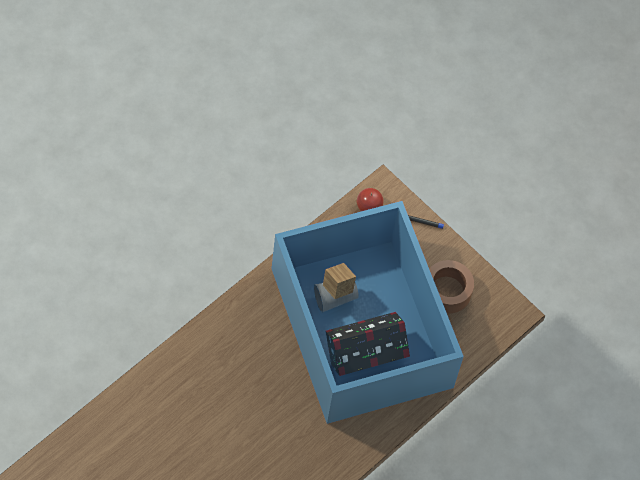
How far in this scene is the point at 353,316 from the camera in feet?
15.550

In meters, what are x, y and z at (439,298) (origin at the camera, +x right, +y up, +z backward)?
(0.262, -0.128, -4.589)

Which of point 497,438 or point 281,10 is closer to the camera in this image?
point 497,438

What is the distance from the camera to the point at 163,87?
5.844m

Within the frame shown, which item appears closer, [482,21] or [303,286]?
[303,286]

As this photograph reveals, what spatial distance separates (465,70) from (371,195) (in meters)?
1.214

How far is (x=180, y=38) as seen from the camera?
592.4 centimetres

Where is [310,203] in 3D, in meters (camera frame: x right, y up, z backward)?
(-0.026, 0.100, -5.705)

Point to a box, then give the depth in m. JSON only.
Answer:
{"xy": [367, 343], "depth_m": 4.615}

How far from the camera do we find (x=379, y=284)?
4.782 meters

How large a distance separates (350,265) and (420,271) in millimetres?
218

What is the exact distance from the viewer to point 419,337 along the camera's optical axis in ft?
15.507

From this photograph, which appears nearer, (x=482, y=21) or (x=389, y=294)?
(x=389, y=294)

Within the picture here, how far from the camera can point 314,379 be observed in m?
4.624

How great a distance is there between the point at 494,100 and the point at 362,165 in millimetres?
439

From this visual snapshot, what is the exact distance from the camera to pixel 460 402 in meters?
5.461

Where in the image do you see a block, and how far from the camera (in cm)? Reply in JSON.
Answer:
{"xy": [339, 281], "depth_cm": 464.7}

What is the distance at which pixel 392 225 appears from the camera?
4.760m

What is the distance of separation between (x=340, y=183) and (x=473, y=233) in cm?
38.9
